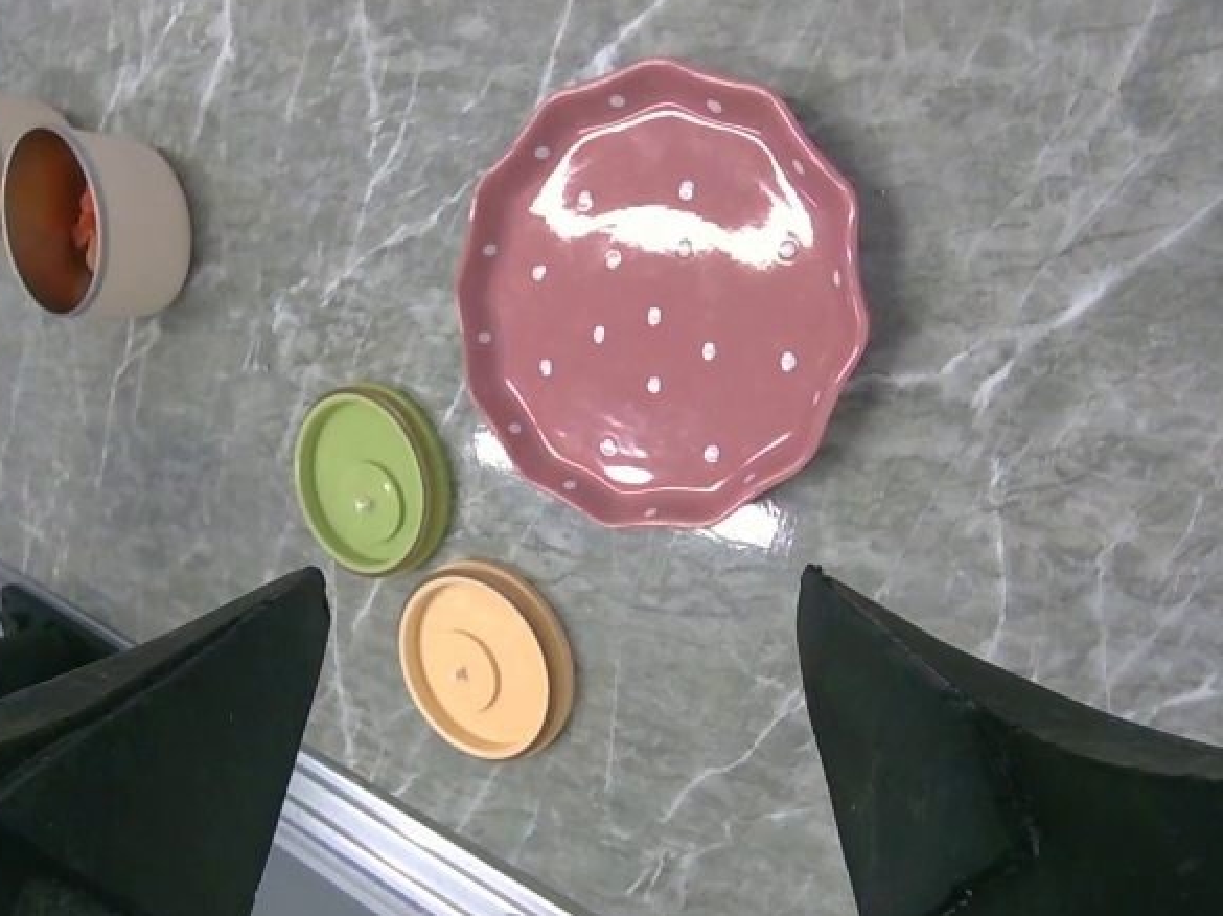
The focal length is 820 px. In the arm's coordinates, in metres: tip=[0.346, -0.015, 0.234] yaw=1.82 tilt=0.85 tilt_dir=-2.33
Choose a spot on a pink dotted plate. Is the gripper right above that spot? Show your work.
Pink dotted plate: pixel (665, 314)
Spot straight below the gripper: (865, 445)
Error right in the picture: about -0.086 m
Error up in the picture: about 0.053 m
Picture right, in the arm's axes = (cos(yaw), sin(yaw)) = (cos(1.82), sin(1.82)) = (-0.247, 0.969)
Picture up, in the arm's axes = (-sin(yaw), cos(yaw)) = (-0.969, -0.247)
Move = error right * picture right + error up * picture up = -0.086 * (-0.247, 0.969) + 0.053 * (-0.969, -0.247) = (-0.030, -0.096) m
Target = tip + move = (0.346, -0.015) + (-0.030, -0.096) = (0.316, -0.111) m
Distance to move = sqrt((-0.030)^2 + (-0.096)^2) = 0.101 m
Lined up (within 0.02 m)? 0.101 >= 0.02, so no
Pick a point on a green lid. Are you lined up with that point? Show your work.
Green lid: pixel (373, 479)
Spot straight below the gripper: (865, 445)
Error right in the picture: about -0.268 m
Error up in the picture: about -0.037 m
Picture right, in the arm's axes = (cos(yaw), sin(yaw)) = (cos(1.82), sin(1.82)) = (-0.247, 0.969)
Picture up, in the arm's axes = (-sin(yaw), cos(yaw)) = (-0.969, -0.247)
Move = error right * picture right + error up * picture up = -0.268 * (-0.247, 0.969) + (-0.037) * (-0.969, -0.247) = (0.102, -0.251) m
Target = tip + move = (0.346, -0.015) + (0.102, -0.251) = (0.448, -0.266) m
Distance to move = sqrt(0.102^2 + (-0.251)^2) = 0.271 m
Lined up (within 0.02 m)? 0.271 >= 0.02, so no
